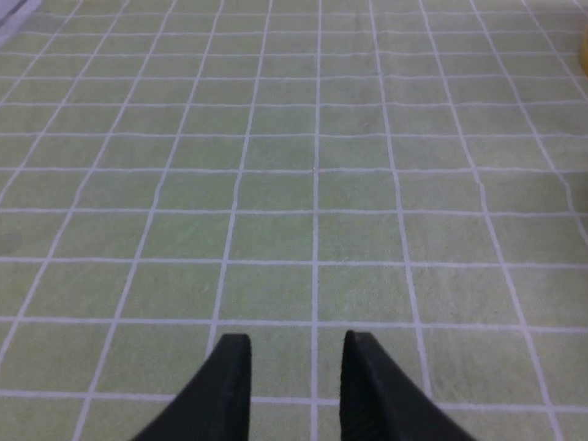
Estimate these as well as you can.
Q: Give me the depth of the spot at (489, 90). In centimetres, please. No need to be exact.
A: 41 centimetres from the camera.
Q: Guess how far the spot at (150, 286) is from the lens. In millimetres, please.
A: Around 277 millimetres.
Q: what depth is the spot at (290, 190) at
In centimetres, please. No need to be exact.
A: The spot at (290, 190) sits about 33 centimetres away.
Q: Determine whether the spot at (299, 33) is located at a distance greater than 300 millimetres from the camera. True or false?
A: True.
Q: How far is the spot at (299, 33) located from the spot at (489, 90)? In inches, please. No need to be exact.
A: Around 7 inches.
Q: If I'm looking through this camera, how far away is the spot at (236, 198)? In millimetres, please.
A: The depth is 325 millimetres.
